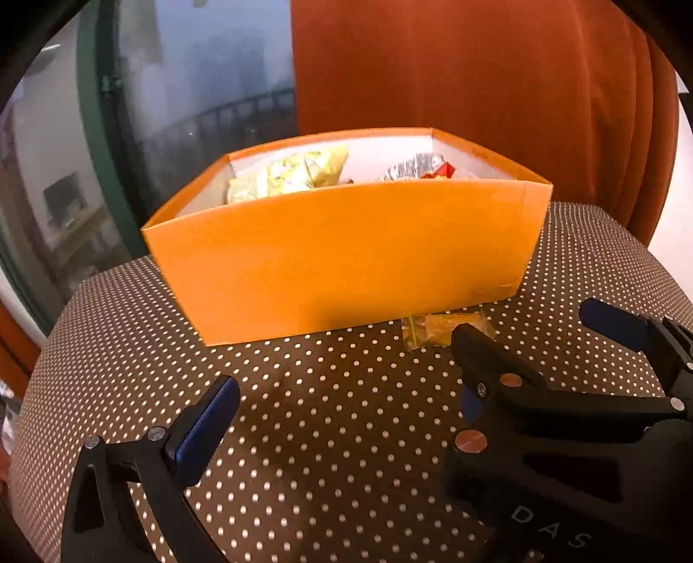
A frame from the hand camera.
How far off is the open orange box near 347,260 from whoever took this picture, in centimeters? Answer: The camera is 16.3cm from the open orange box near 347,260.
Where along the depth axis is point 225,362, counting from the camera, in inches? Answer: Looks like 7.6in.
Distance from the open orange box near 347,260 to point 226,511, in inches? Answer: About 6.9in, straight-line.
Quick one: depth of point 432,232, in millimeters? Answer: Roughly 156mm.
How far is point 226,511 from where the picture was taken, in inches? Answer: The depth is 4.3in.
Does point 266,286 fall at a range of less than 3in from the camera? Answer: no
